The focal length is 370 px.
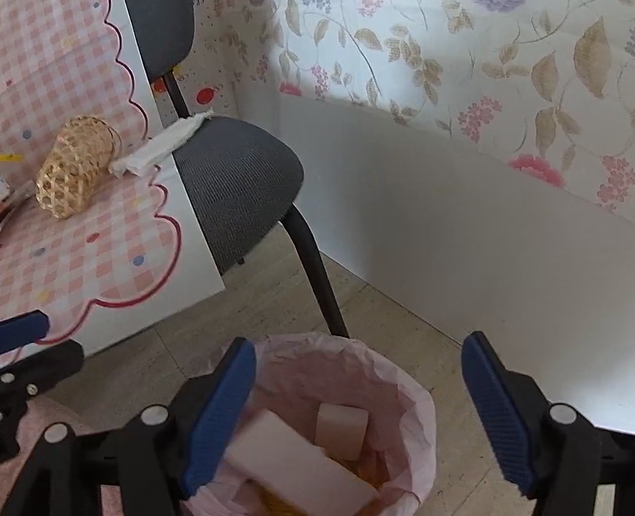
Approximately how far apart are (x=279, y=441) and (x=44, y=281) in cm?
31.7

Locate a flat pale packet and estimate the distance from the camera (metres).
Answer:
[297,469], 0.391 metres

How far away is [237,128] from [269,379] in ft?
1.02

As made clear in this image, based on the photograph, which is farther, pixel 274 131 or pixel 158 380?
pixel 274 131

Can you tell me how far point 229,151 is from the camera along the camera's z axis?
1.195 ft

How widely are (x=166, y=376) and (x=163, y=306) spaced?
0.57 metres

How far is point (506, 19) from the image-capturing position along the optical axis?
298mm

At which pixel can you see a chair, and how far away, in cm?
[233,172], 32.8 cm

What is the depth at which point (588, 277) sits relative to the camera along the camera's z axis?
380mm

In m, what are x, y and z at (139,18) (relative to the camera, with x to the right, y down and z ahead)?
(-0.282, -0.357, 0.420)

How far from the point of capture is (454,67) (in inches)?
15.24

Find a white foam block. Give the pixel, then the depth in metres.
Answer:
[340, 423], 0.466 metres

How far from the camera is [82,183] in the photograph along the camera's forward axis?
1.065ft

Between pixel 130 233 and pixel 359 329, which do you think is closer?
pixel 130 233

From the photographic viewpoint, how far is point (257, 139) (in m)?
0.37

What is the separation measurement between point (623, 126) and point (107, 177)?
0.59 metres

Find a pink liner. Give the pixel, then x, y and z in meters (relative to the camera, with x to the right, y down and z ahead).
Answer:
(420, 413), at (0.099, 0.155, 0.330)

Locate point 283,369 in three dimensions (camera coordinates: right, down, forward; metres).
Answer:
(-0.045, 0.139, 0.445)

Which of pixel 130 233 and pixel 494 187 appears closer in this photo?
pixel 130 233

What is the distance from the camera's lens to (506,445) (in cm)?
7.1

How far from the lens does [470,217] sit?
50.0 centimetres
